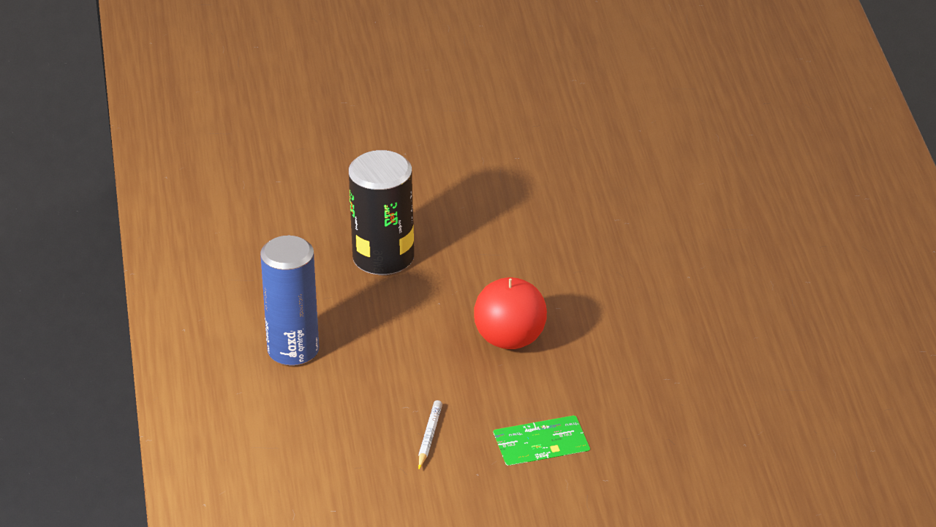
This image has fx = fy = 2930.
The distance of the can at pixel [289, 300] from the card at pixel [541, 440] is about 0.29 meters.
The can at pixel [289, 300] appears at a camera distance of 2.93 meters.
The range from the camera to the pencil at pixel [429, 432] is 2.90 meters.
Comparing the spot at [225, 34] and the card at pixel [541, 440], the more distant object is the spot at [225, 34].
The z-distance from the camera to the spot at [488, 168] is 3.25 meters.
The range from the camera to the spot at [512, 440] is 2.90 meters.
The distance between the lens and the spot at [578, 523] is 2.81 meters.
